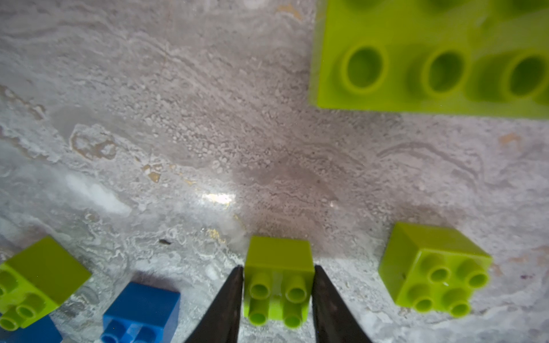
The spot at pixel <66, 161> sits 9.4 cm from the camera.
The camera sees the spot at pixel <134, 227> at a depth of 10.5 cm.
Seen from the camera, the spot at pixel <299, 218> lies at a depth of 10.0 cm.
Between the spot at pixel <48, 229> and the spot at pixel <257, 309>, the more distant from the lens is the spot at pixel <48, 229>.
In camera coordinates, the spot at pixel <135, 197> has a depth of 9.9 cm.
